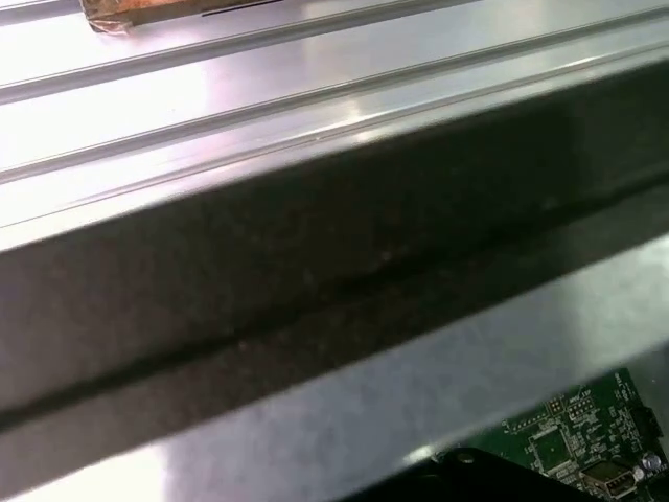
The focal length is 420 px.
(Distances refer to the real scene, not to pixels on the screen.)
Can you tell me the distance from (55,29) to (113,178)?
79mm

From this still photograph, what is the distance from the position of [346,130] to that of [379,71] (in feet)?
0.127

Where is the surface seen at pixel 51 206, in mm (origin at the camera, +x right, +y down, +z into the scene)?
(-125, -22, 183)

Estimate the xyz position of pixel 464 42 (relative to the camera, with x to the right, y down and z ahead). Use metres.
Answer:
(0.073, -0.117, 0.227)

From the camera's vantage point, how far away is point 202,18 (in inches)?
8.18

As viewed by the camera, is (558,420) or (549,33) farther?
(549,33)

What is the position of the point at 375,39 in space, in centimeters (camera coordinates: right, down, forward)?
(2.3, -11.6, 22.1)

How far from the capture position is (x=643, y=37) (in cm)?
24.7

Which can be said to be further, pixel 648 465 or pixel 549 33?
pixel 549 33

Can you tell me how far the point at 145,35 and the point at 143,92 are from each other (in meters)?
0.031

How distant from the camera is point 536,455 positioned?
0.176 m

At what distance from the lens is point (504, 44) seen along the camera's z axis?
9.04 inches

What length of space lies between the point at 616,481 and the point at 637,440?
2.9cm

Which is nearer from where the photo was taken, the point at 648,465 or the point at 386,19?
the point at 648,465

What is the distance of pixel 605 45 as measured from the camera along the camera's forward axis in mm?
242

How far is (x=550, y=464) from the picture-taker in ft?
0.577

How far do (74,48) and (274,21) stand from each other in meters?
0.097

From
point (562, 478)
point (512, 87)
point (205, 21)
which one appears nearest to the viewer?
point (562, 478)

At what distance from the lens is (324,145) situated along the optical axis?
0.676ft

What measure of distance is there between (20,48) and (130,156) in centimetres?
7.3

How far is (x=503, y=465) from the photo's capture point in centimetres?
11.1

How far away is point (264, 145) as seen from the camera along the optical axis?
20.2cm

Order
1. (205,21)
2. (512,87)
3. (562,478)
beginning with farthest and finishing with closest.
1. (512,87)
2. (205,21)
3. (562,478)
